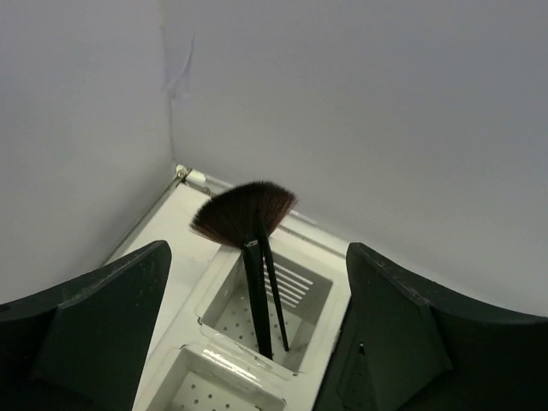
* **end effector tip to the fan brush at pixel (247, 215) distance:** 88 mm
